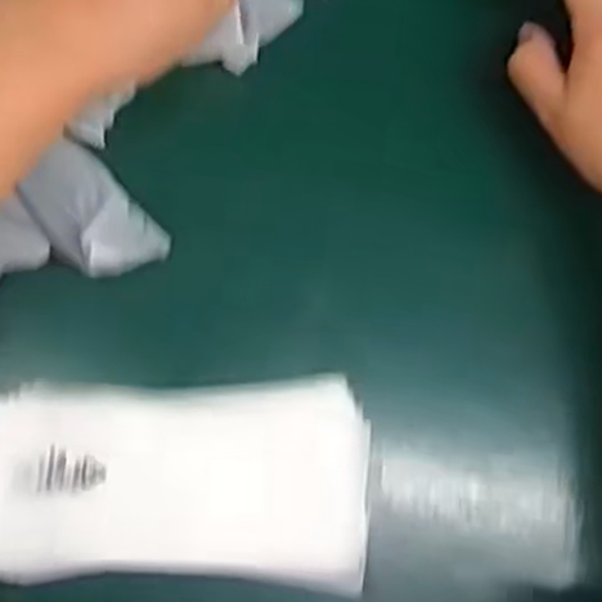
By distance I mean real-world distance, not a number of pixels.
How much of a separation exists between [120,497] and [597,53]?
29.2cm

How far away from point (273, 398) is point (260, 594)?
9.4 cm

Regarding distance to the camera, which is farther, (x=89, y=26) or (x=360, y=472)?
(x=360, y=472)

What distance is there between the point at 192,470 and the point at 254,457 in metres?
0.029

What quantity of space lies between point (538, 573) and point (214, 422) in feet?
0.597

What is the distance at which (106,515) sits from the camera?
43.8cm

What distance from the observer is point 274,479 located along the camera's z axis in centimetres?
45.3

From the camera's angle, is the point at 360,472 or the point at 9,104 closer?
the point at 9,104

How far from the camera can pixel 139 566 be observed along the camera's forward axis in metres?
0.442

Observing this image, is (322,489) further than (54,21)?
Yes

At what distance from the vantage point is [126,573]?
44.3cm

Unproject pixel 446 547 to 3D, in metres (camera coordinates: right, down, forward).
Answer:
(0.071, 0.120, 0.468)

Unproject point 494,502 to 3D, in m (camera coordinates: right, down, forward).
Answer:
(0.095, 0.099, 0.474)

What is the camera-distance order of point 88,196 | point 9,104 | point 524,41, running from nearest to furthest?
1. point 9,104
2. point 88,196
3. point 524,41

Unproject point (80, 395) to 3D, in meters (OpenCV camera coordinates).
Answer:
(-0.100, 0.043, 0.444)

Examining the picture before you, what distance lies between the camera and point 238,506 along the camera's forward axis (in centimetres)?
44.9

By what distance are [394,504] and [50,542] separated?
160mm

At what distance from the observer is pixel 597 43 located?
436 mm

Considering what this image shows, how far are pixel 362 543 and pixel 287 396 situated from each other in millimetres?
77

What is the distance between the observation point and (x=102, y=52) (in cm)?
39.8

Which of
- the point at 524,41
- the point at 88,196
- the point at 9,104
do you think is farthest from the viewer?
the point at 524,41

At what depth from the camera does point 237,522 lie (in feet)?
1.472

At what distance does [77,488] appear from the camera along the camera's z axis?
0.434m
